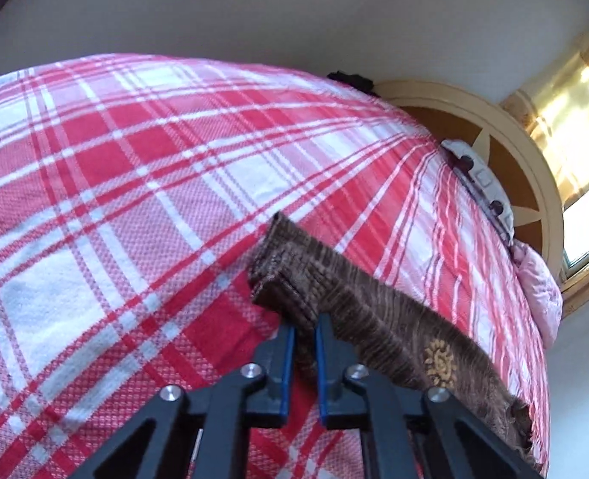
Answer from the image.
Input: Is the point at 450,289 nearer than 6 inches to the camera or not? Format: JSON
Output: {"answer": false}
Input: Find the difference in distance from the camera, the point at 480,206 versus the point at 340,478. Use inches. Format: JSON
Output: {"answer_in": 36.9}
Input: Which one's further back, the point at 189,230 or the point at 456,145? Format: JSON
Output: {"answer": "point at 456,145"}
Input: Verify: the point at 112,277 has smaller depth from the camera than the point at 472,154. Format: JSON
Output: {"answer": true}
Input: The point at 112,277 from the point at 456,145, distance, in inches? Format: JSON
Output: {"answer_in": 52.8}
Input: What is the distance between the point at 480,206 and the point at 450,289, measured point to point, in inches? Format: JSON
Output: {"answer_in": 41.1}
